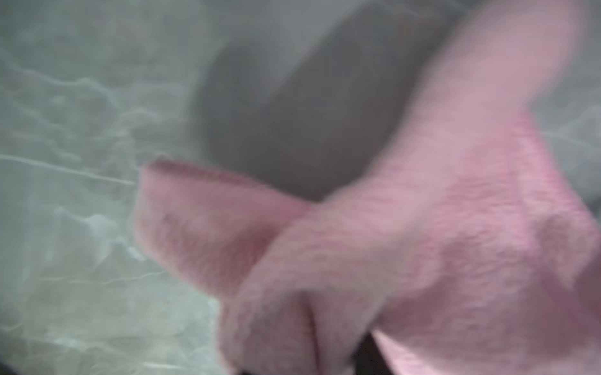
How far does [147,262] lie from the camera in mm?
91

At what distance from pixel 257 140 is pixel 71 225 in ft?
0.27

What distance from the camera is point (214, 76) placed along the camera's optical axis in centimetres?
6.4

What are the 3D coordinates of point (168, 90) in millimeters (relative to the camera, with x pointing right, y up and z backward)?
(-40, 28, -66)

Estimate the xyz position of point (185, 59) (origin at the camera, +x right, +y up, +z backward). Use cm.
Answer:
(-3.3, 3.5, -6.3)

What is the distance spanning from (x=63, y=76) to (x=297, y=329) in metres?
0.10

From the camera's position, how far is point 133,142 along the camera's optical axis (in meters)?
0.07

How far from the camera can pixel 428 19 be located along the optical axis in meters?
0.06

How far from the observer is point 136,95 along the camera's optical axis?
0.07 metres

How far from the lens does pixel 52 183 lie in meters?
0.08

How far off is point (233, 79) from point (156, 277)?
0.08 meters

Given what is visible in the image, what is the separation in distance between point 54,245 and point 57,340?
51 mm

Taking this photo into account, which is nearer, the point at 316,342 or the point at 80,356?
the point at 316,342

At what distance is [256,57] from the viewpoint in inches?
2.40

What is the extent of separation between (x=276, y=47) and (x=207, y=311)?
3.92 inches

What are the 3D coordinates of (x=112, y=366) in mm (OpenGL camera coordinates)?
(-92, -82, -112)

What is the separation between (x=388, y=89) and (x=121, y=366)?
0.17 metres

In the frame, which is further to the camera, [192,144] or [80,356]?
[80,356]

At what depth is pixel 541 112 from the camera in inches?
2.62

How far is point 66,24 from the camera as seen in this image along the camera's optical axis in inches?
2.46

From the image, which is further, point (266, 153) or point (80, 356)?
point (80, 356)
